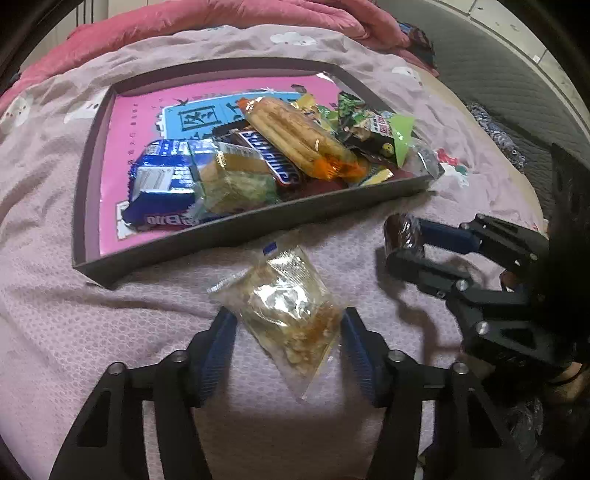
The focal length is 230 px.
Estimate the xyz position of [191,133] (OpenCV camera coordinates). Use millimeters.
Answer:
(-85, -102, 163)

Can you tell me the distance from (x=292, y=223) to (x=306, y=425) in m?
0.12

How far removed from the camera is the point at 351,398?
10.8cm

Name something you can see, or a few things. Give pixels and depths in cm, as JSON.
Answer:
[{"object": "mauve bedspread", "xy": [110, 313], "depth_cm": 9.0}, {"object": "shallow dark cardboard tray", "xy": [235, 229], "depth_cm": 11.4}]

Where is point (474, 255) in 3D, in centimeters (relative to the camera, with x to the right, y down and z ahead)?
(18.9, 0.3, 17.8)

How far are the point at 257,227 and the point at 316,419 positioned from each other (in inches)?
4.40

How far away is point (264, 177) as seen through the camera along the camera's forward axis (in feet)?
0.40

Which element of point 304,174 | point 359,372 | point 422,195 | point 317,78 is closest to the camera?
point 359,372

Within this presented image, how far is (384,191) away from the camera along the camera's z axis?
0.16m

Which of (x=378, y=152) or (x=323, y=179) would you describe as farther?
(x=378, y=152)

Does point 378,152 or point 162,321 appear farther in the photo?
point 378,152

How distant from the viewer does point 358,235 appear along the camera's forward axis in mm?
161

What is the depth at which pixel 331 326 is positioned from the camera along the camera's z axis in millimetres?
111

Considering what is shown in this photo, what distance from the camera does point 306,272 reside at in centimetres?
12.0

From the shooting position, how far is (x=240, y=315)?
0.11m

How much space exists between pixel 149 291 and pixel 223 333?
4.6 centimetres

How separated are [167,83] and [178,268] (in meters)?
0.23

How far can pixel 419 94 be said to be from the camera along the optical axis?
0.972 feet
